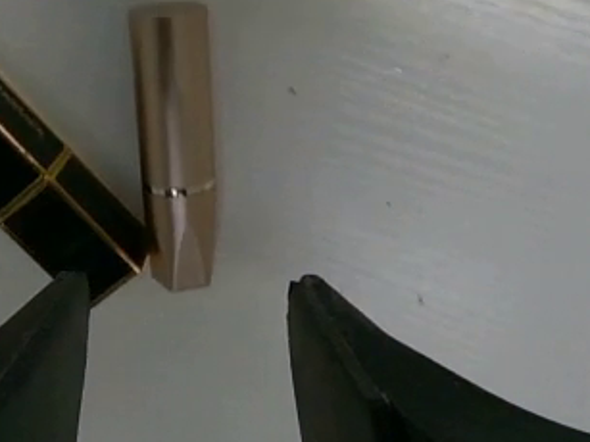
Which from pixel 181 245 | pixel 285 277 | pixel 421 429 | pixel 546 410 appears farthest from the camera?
pixel 546 410

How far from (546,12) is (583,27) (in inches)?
0.42

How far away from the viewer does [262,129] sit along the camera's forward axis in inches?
8.44

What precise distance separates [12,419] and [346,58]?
147mm

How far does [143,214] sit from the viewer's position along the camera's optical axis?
224 millimetres

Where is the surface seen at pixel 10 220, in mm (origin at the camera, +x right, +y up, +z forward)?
(-79, 0, 202)

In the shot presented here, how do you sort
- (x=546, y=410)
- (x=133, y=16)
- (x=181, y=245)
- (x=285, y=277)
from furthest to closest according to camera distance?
1. (x=546, y=410)
2. (x=285, y=277)
3. (x=181, y=245)
4. (x=133, y=16)

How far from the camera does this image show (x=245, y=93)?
0.210m

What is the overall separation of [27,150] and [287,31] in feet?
0.252

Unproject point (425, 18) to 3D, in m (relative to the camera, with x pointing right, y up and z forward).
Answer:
(0.034, 0.053, 0.202)

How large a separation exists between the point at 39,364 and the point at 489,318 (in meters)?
0.171

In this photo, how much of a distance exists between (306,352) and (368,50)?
4.10 inches

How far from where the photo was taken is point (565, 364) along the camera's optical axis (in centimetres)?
24.9

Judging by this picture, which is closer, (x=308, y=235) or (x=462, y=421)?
(x=462, y=421)

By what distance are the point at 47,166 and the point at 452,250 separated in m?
0.120

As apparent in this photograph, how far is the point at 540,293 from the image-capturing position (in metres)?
0.238

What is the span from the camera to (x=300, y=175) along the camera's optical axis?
22.0 cm

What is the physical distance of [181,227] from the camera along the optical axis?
207mm

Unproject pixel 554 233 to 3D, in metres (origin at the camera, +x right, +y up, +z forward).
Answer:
(0.074, -0.003, 0.229)

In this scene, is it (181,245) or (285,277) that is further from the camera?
(285,277)

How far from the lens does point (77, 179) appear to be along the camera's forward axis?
0.685 ft

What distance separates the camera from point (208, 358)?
24.8 cm

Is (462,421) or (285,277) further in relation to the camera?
(285,277)
